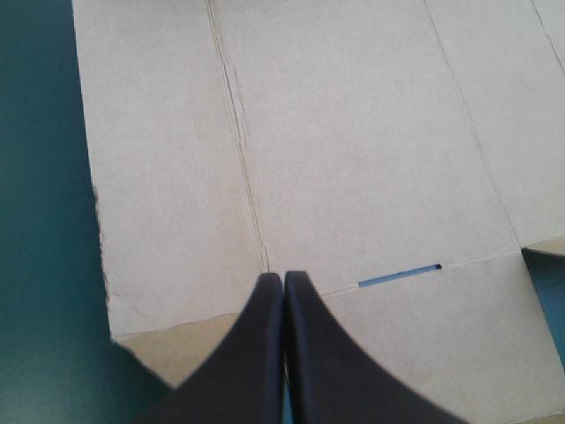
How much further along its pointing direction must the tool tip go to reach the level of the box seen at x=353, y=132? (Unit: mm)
223 mm
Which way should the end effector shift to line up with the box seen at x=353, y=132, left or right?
right
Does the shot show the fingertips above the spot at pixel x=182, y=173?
no
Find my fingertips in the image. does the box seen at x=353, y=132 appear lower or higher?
higher
